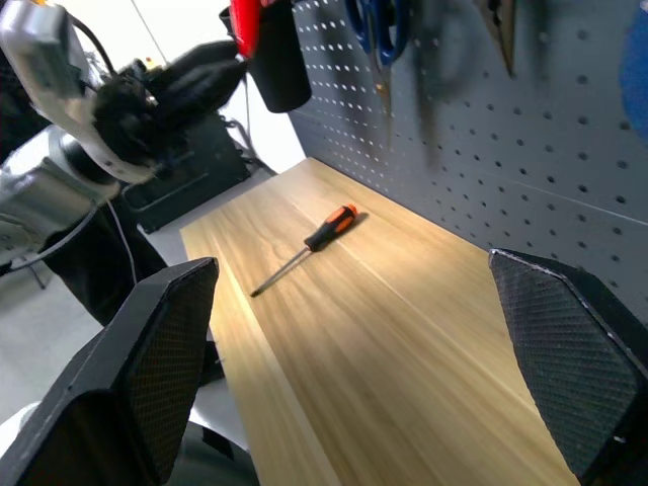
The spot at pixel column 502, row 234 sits 36.4 cm from the camera.
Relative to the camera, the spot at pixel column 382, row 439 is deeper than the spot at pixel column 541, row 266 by 21.4 cm.
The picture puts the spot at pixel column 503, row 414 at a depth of 27.6 cm.
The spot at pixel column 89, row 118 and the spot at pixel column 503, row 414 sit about 34.7 cm from each other.
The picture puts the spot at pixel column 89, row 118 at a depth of 26.2 cm.
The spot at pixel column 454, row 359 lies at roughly 32.4 cm from the camera.
